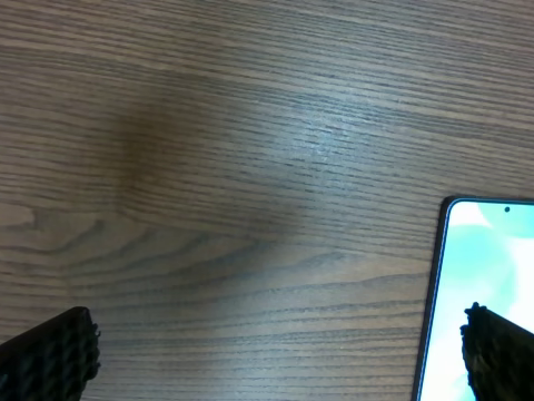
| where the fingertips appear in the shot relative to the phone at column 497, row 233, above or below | below |
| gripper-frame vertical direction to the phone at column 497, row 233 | down |
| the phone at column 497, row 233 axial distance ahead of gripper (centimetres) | 12.0 |
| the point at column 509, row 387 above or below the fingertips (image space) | below |
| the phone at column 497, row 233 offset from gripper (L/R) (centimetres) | right by 14.1 |
